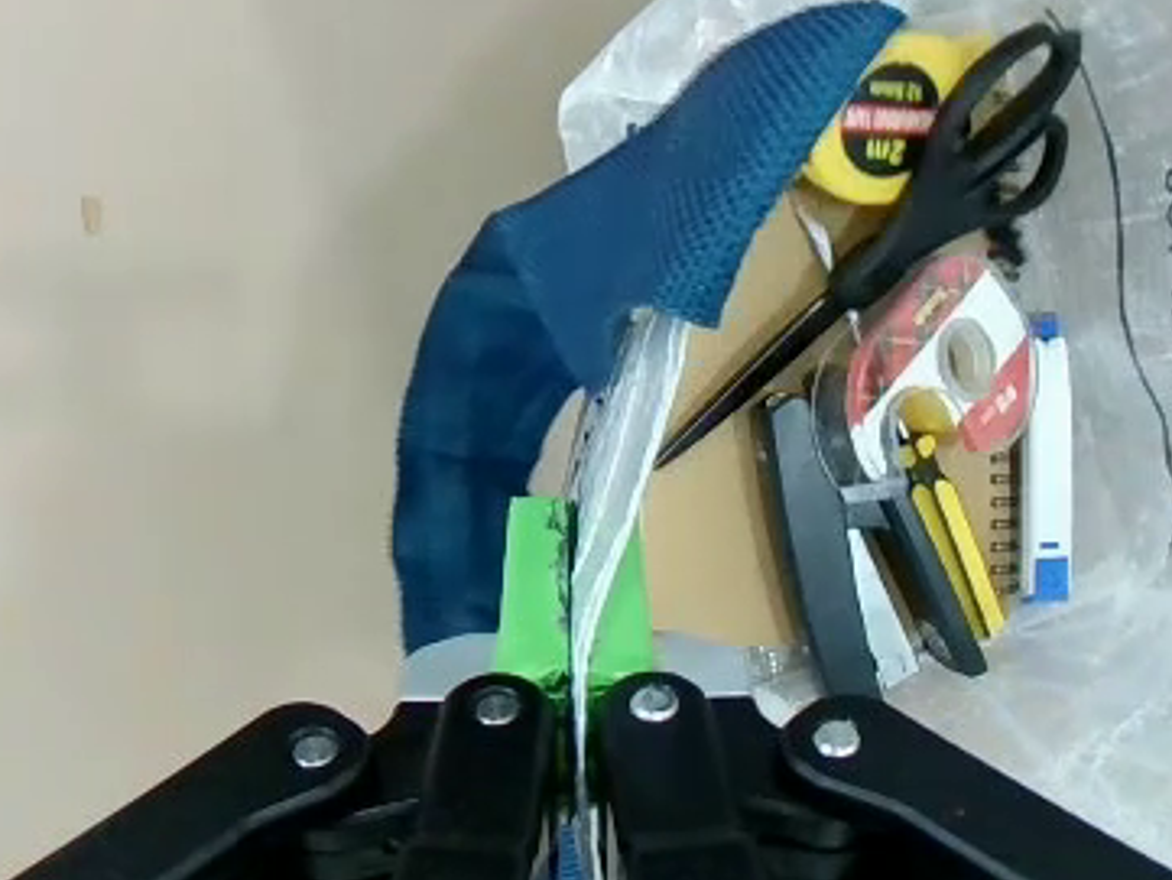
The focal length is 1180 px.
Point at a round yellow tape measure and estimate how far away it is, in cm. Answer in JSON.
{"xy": [865, 154], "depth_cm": 34.7}
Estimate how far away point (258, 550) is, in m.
0.366
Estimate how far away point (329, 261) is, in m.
0.377
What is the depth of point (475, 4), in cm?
39.1
